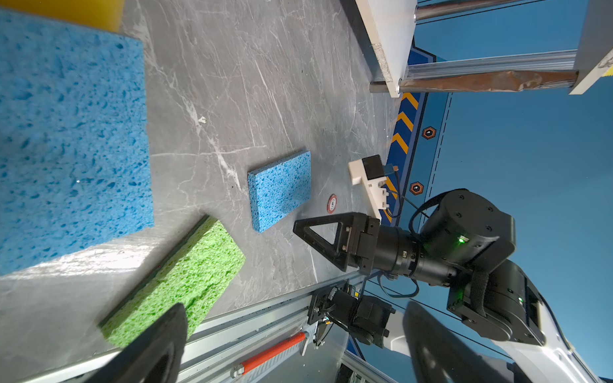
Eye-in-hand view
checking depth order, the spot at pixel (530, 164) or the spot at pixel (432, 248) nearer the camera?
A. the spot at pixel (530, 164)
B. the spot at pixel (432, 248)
B
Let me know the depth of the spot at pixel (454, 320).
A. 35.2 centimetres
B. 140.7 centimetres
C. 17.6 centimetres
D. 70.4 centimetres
D
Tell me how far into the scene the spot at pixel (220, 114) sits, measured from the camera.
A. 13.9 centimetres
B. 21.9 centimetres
B
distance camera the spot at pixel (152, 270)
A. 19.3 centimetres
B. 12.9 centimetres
A
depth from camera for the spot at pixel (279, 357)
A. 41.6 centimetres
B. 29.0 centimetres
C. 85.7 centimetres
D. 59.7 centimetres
A
